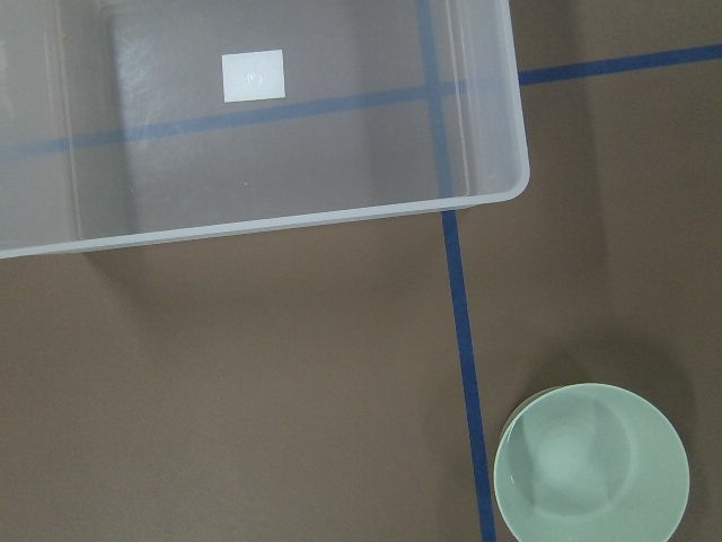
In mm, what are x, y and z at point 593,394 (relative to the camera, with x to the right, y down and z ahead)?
(160, 83, 360)

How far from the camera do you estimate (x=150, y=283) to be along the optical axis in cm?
38.2

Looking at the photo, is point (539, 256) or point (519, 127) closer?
point (519, 127)

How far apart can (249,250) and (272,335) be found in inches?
2.52

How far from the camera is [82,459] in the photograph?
1.268 ft

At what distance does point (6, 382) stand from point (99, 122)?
205mm

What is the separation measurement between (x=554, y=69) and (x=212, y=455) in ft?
1.202

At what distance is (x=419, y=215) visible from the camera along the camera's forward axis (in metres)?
0.371

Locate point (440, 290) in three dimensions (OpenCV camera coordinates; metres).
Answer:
(0.056, 0.012, 0.371)

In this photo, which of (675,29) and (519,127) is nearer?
(519,127)

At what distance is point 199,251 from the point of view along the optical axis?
0.380 metres

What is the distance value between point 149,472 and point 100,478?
0.037 meters

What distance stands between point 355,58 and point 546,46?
0.133 m

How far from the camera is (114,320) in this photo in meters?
0.384

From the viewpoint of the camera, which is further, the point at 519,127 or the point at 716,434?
the point at 716,434

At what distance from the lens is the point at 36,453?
389 millimetres

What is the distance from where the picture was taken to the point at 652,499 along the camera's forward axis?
0.346 metres

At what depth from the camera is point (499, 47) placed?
285 millimetres

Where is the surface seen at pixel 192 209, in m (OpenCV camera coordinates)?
(-0.122, -0.047, 0.380)

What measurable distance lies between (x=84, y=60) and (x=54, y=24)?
3.5cm

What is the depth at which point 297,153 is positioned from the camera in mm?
376
